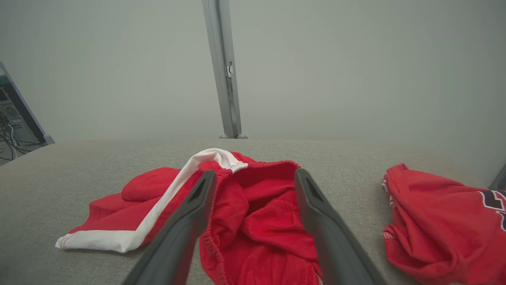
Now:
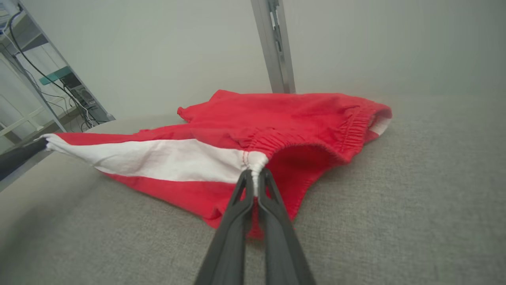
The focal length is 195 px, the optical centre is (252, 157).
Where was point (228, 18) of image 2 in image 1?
[191, 67]
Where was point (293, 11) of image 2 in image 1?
[241, 72]
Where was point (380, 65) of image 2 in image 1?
[296, 114]
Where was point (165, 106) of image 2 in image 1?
[117, 129]
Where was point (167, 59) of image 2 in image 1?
[129, 89]
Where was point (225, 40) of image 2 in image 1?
[187, 82]
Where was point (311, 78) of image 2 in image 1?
[253, 118]
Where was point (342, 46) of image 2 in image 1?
[273, 99]
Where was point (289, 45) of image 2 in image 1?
[237, 93]
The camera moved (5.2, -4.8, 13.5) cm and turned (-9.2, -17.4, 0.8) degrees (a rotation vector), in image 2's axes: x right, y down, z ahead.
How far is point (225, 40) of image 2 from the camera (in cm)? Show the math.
In image 1: (187, 82)
Lens distortion: small
With the camera's turn undone = (187, 82) rotated by (9.2, 17.4, -0.8) degrees = (245, 49)
Shift in x = 245 - 225 = 20 px
Pixels from centre = 245 - 252 = -7 px
Depth = (focal length * move right - pixels from centre * move ahead) / shift = (195 * 5.2 - (-7) * 13.5) / 20 = (1014 - (-94.5)) / 20 = 1108.5 / 20 = 55.4 cm
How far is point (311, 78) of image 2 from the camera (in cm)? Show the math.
In image 1: (253, 118)
Lens distortion: small
With the camera's turn undone = (253, 118) rotated by (9.2, 17.4, -0.8) degrees = (315, 80)
Shift in x = 315 - 311 = 4 px, too small to triangulate
Depth by eye: about 54.8 cm
